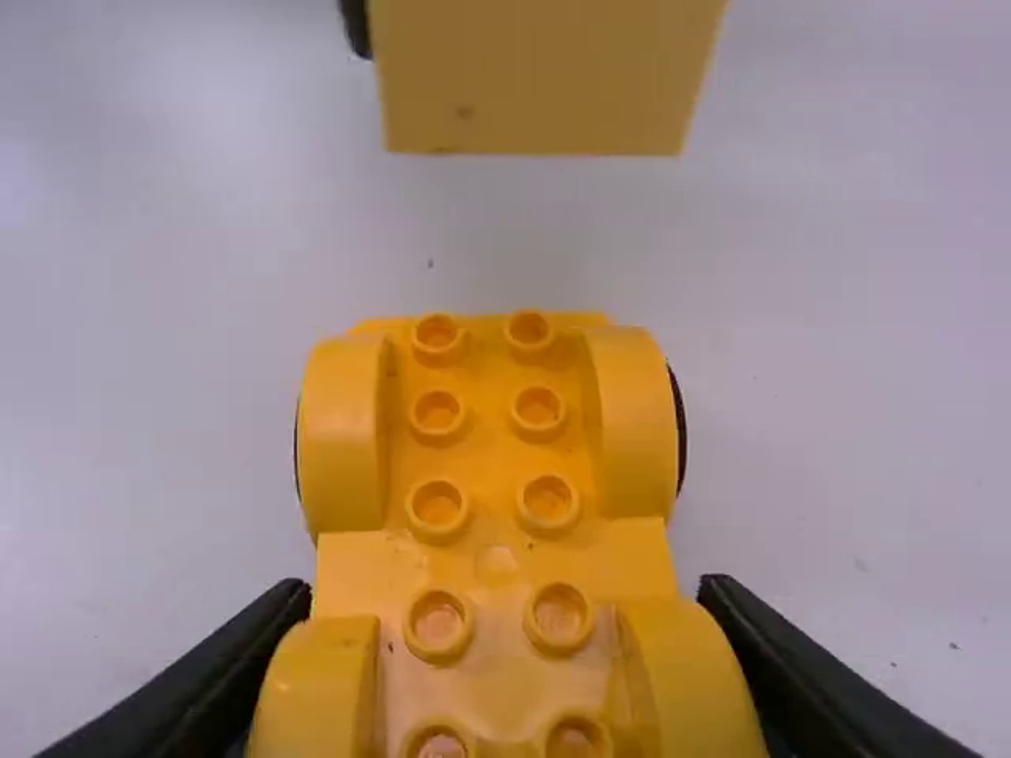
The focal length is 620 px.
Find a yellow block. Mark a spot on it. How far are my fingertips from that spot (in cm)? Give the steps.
Where the fingertips would meet: pixel (511, 613), depth: about 9.5 cm
Yellow block: pixel (545, 81), depth: about 6.1 cm
Forward = object depth - fingertip depth = 6.1 - 9.5 = -3.4 cm
Right of the fingertips: about 0.3 cm
Down from the fingertips: about -6.5 cm
Straight-line distance = sqrt(forward^2 + right^2 + down^2) = sqrt((-3.4)^2 + 0.3^2 + (-6.5)^2) = 7.3 cm
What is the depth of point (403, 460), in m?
0.09
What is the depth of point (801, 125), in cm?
19.1
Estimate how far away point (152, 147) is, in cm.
18.0
